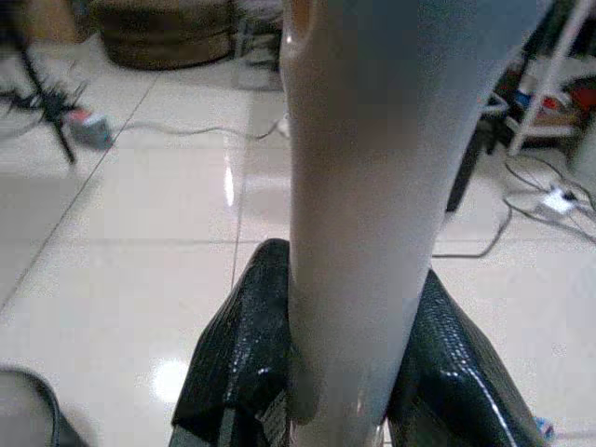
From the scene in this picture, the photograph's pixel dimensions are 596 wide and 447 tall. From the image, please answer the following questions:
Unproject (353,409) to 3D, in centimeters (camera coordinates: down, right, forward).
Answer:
(3.1, 0.9, 6.4)

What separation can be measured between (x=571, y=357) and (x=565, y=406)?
0.389 ft

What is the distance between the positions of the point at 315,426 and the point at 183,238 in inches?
38.90

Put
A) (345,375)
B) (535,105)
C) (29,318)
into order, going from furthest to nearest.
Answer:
1. (535,105)
2. (29,318)
3. (345,375)

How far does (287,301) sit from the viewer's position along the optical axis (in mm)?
63

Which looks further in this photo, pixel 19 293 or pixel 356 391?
pixel 19 293

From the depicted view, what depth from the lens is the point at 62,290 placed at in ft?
2.86

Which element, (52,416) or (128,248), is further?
(128,248)

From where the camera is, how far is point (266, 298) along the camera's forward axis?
0.06 meters

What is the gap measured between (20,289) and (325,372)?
3.428 feet

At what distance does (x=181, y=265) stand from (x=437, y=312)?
3.065ft

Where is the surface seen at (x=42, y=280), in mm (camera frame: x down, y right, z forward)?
(134, -612, 887)

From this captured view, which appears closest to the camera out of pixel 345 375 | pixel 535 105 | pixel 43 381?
pixel 345 375

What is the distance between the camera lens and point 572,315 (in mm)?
879

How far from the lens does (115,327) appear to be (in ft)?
2.66

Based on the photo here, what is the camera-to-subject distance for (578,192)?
122.9 cm

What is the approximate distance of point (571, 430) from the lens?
0.70 m

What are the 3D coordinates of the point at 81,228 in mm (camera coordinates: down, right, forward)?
(12, -594, 1014)

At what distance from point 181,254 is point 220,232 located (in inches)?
4.80

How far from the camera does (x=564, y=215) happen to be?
112.6 cm

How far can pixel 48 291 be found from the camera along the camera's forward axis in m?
0.87

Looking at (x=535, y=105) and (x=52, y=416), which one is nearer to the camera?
(x=52, y=416)

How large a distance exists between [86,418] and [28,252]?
0.49 meters
